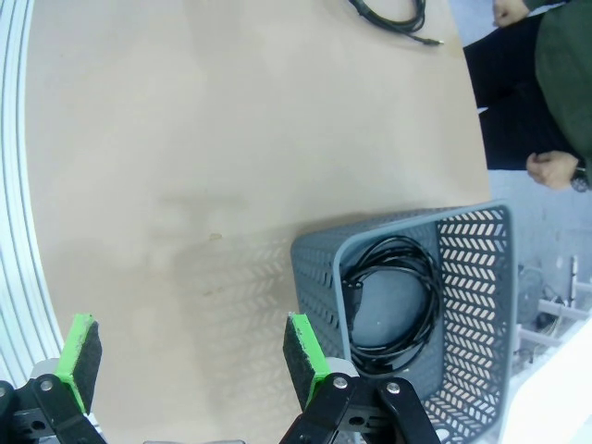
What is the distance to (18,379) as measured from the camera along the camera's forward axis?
252 mm

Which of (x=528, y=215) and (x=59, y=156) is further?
(x=528, y=215)

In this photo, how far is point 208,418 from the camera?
329mm

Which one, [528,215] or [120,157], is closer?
[120,157]

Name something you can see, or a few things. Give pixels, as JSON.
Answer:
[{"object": "coiled cable", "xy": [393, 296]}]

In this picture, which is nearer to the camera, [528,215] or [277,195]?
[277,195]

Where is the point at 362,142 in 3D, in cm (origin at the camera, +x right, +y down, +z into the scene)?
(7.3, -9.2, 33.3)

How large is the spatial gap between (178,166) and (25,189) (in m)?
0.16

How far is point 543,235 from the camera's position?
1409 millimetres

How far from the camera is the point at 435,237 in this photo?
14.98 inches

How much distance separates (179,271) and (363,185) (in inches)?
7.85

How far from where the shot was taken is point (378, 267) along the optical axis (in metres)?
0.34

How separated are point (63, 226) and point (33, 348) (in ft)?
0.45

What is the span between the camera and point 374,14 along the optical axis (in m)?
0.32

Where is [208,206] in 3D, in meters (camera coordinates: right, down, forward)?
(-0.078, -0.024, 0.312)

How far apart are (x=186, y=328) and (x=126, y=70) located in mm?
260

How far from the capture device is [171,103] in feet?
0.96

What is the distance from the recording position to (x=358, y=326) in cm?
35.2
